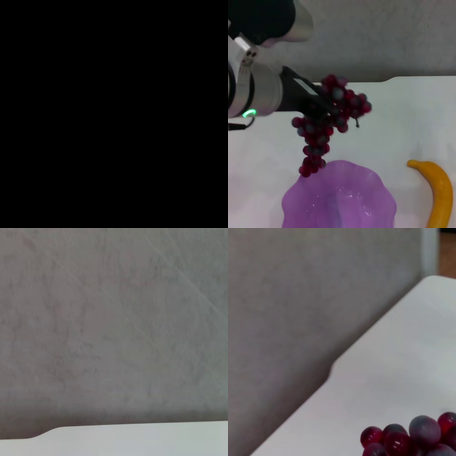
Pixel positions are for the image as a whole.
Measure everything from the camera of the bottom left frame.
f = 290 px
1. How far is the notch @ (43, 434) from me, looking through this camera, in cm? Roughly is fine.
about 48 centimetres
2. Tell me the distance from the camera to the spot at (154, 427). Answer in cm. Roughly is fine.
about 48 centimetres
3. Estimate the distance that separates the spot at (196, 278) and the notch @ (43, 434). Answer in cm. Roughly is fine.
about 35 centimetres
